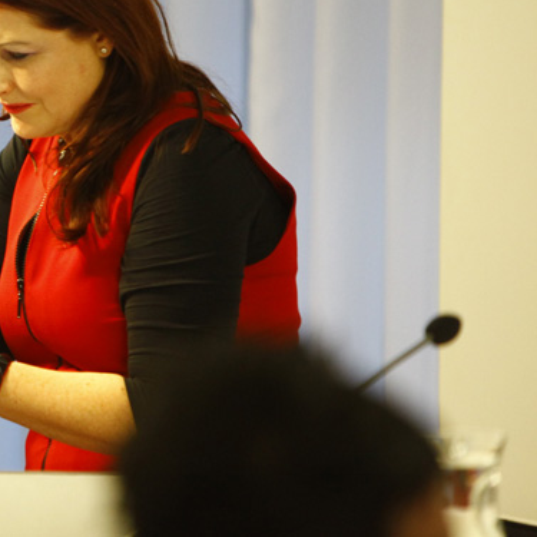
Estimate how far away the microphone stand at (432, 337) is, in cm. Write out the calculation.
Endpoints: (360, 391), (459, 316)
Real size ≈ 15.0 cm
Size in the image = √((459 − 360)² + (391 − 316)²) = 124 px
Focal length ≈ 3740 px
Depth = focal length × real size / size in the image = 3740 × 15.0 / 124 = 452.4 cm
